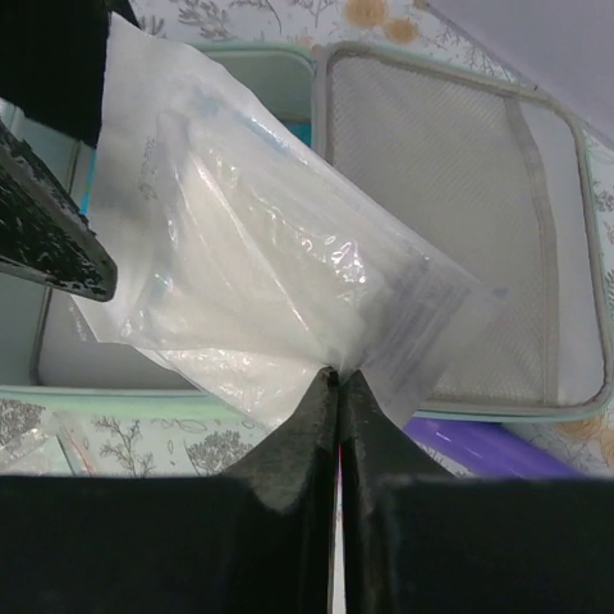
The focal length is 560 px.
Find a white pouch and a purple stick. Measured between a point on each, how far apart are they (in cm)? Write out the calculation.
White pouch: at (283, 282), depth ≈ 13.2 cm
Purple stick: at (475, 444), depth ≈ 33.9 cm
Difference in the image plane ≈ 13.0 cm
Depth difference = 33.9 − 13.2 = 20.7 cm
Total distance = √(difference in the image plane² + depth difference²) = √(13.0² + 20.7²) = 24.4 cm
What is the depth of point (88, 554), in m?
0.031
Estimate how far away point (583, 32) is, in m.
0.397
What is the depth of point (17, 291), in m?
0.385
